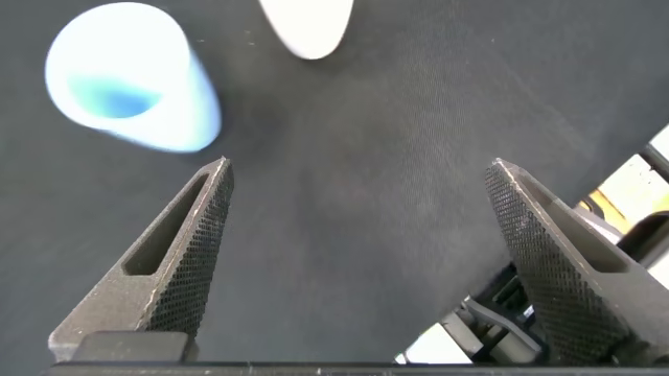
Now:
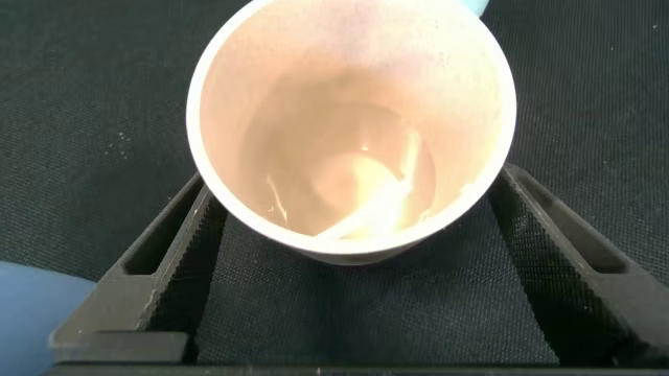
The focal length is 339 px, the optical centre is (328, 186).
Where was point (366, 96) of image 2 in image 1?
out of view
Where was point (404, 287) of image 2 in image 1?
[342, 71]
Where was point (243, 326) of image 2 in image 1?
[255, 99]
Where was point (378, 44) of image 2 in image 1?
out of view
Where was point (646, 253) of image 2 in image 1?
[467, 43]
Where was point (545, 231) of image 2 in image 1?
on the gripper
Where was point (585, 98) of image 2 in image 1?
out of view
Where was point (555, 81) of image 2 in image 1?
out of view
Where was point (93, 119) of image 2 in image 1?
out of view
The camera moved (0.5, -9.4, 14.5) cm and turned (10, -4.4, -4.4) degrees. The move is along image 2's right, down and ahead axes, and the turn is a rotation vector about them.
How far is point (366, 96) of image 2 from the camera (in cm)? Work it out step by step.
Same point in image 1: out of view, so can't triangulate
Depth: about 14.1 cm
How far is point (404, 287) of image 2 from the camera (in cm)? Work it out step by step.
Same point in image 1: (342, 71)
Lens distortion: small
Without the rotation = (342, 71) rotated by (-10, 4.4, 4.4) degrees = (373, 136)
Disparity in y = 136 - 287 = -151 px
Pixels from centre = 136 - 186 = -50 px
Depth = (focal length * move down - pixels from centre * move ahead) / disparity = (339 * (-9.4) - (-50) * 14.5) / (-151) = (-3186.6 - (-725)) / (-151) = -2461.6 / (-151) = 16.3 cm
